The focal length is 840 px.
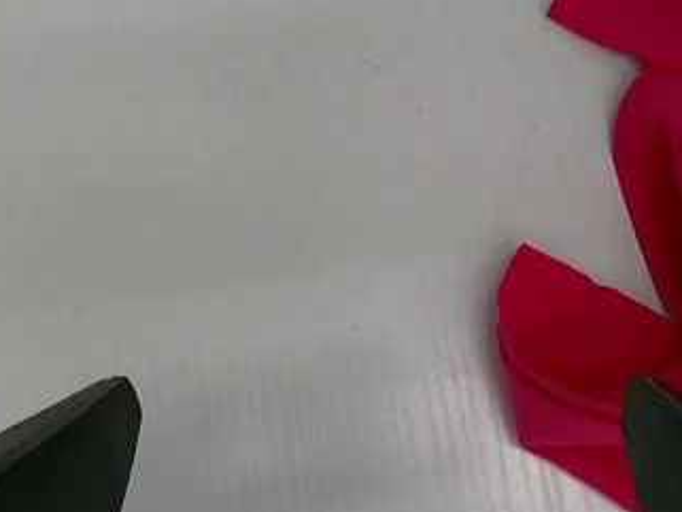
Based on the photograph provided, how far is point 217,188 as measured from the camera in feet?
0.89

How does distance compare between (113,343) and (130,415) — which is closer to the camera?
(130,415)

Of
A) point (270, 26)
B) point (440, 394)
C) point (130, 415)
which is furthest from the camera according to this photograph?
point (270, 26)

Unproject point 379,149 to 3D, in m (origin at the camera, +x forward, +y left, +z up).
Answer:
(0.273, -0.013, 0.034)

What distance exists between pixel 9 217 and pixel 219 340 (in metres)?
0.08

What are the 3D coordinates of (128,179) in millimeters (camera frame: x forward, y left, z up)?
(273, 68, 24)

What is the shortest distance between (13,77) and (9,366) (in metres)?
0.10

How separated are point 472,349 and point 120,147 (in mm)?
131

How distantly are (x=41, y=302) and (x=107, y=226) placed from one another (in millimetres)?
31

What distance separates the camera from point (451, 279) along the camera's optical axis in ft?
0.86

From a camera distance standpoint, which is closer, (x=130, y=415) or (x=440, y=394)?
(x=130, y=415)

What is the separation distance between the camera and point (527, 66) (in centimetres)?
27.9

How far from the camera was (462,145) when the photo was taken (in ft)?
0.90

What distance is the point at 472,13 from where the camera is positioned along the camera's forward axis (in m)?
0.28

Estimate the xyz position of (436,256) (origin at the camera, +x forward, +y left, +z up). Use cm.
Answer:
(26.4, -3.1, 0.0)

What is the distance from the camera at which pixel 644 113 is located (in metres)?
0.26

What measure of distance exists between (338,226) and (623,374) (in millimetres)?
99

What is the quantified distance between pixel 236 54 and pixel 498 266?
0.11 m

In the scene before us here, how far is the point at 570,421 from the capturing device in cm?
22.4

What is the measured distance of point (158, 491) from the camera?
250mm

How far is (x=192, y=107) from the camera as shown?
279 millimetres

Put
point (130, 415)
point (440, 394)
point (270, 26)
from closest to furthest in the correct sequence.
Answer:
point (130, 415) < point (440, 394) < point (270, 26)

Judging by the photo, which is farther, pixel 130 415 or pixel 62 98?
pixel 62 98
